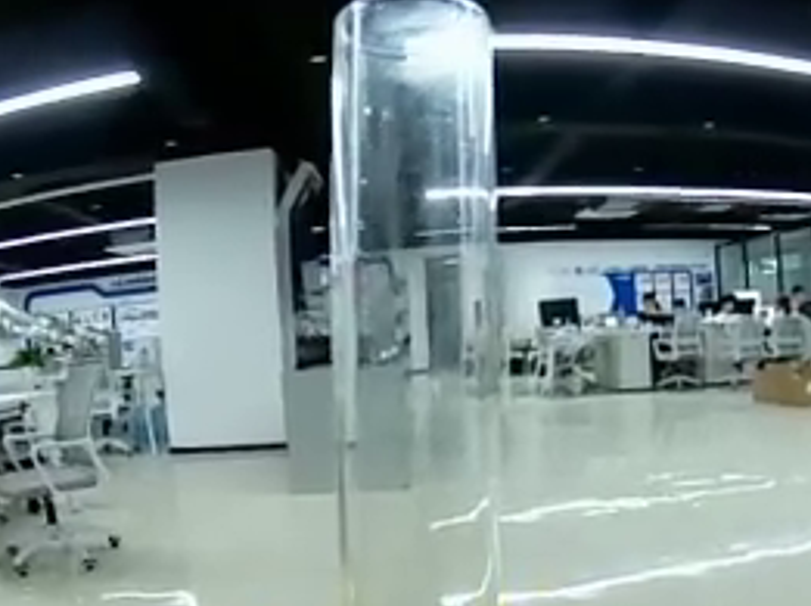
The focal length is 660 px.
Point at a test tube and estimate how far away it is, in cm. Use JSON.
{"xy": [414, 299], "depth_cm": 9.5}
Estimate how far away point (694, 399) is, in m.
5.502
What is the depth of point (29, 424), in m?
2.885
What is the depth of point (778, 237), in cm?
532.2
